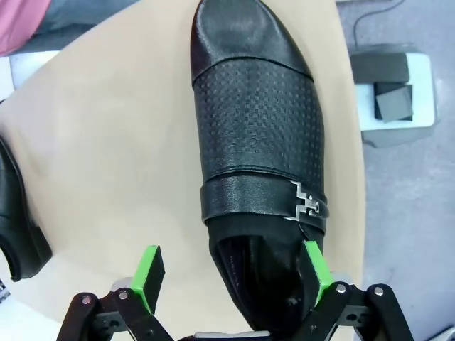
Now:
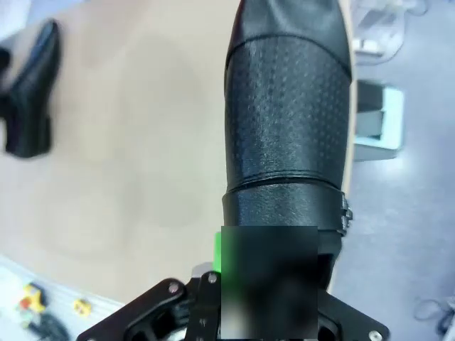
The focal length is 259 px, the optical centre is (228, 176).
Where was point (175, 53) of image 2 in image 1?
[110, 162]
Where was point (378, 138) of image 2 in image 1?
[410, 119]
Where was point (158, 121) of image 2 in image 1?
[127, 236]
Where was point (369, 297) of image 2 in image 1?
[422, 260]
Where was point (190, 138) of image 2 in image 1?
[166, 253]
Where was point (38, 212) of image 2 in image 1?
[68, 296]
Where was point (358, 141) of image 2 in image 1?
[387, 126]
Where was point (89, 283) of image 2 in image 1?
out of view
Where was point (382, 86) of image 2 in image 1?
[404, 52]
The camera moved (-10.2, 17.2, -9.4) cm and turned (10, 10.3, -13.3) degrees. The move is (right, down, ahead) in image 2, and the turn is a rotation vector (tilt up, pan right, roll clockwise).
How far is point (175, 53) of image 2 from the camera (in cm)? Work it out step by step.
In image 1: (110, 162)
Lens distortion: too large to triangulate
Depth ≈ 34.3 cm
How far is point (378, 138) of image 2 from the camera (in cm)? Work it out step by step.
In image 1: (410, 119)
Lens distortion: too large to triangulate
Depth ≈ 71.1 cm
